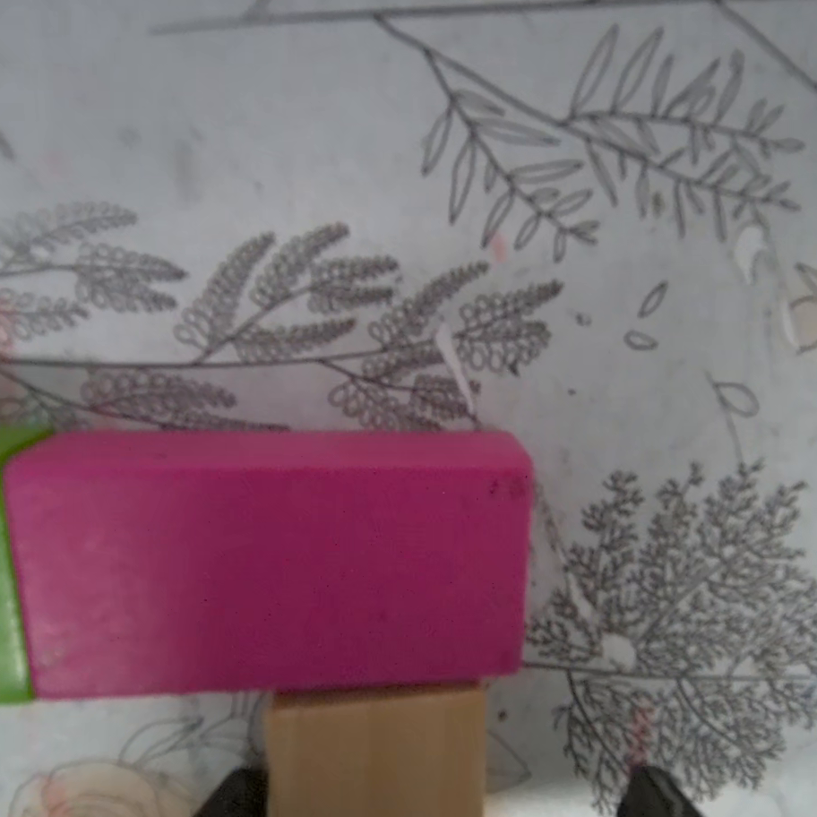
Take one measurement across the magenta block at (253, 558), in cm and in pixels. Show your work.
Real span ≈ 6.0 cm
Endpoints: (15, 567), (527, 548)
Span in pixels = sqrt((527 - 15)^2 + (567 - 548)^2) = 512 px
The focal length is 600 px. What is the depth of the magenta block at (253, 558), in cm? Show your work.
Distance = focal length * real span / span in pixels = 600 * 6.0 / 512 = 7.0 cm
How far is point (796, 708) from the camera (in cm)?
10.8
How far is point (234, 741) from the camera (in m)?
0.094
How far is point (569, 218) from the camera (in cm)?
8.1
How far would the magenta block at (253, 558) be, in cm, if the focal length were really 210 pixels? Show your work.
Distance = focal length * real span / span in pixels = 210 * 6.0 / 512 = 2.5 cm
